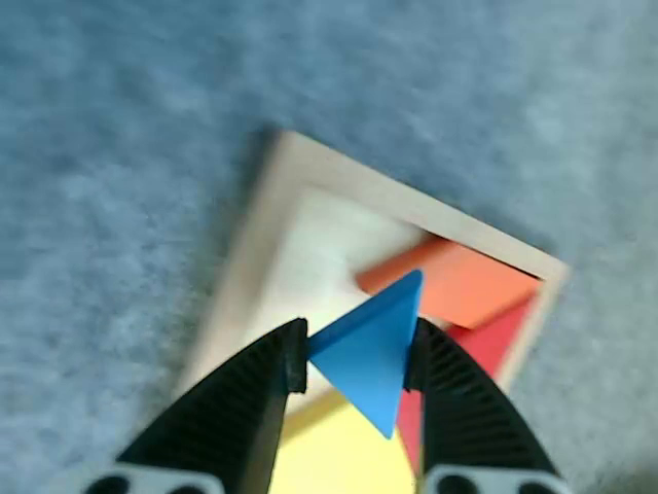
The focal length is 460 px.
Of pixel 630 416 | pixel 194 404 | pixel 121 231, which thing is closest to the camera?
pixel 194 404

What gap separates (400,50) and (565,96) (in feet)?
0.233

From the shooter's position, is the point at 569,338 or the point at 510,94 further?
the point at 569,338

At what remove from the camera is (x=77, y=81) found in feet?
0.322

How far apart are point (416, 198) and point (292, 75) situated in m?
0.050

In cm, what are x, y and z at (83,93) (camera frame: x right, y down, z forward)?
(-5.5, -3.3, 9.9)

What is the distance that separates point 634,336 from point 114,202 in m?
0.248

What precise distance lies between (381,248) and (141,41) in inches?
3.32

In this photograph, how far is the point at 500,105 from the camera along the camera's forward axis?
0.496 feet

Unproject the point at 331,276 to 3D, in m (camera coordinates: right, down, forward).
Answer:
(-0.003, 0.009, 0.140)

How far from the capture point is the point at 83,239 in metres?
0.109

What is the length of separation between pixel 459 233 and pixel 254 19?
0.086 metres

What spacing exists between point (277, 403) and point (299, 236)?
0.157 ft

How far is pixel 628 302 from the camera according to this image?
0.225m

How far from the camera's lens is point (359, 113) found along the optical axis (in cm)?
13.0

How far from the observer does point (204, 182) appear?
0.117 metres

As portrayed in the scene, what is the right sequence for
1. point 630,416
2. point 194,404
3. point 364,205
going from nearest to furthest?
1. point 194,404
2. point 364,205
3. point 630,416

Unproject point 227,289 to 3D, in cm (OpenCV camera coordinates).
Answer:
(-3.0, 1.1, 12.2)

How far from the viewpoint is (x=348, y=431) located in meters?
0.154

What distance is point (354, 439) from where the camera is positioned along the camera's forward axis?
0.513 feet

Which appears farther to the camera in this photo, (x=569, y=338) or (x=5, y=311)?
(x=569, y=338)

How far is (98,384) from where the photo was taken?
0.398 ft

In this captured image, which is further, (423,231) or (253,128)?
(423,231)
